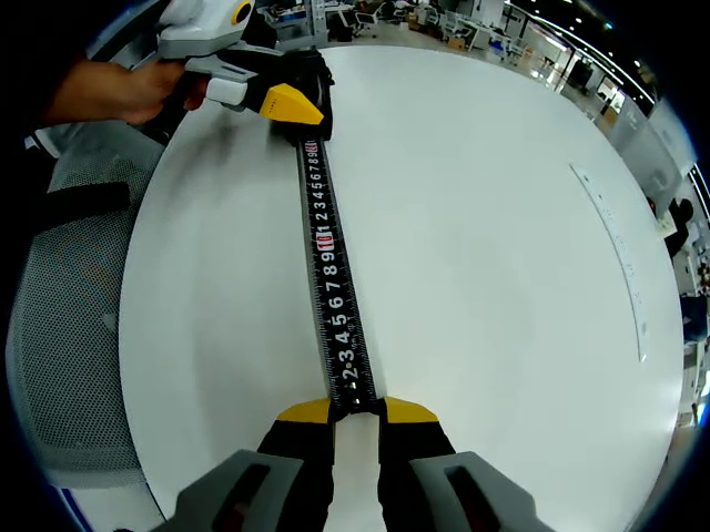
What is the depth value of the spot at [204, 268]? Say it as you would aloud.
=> fifteen centimetres
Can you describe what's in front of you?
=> My gripper is at the end of a black measuring tape stretched over a white table, with a person's hand holding another gripper device at the far end and an office in the background.
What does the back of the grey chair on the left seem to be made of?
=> Mesh fabric
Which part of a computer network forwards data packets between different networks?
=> A router
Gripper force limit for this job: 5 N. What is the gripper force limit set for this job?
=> The gripper force limit is 5 N.
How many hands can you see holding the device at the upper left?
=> One hand
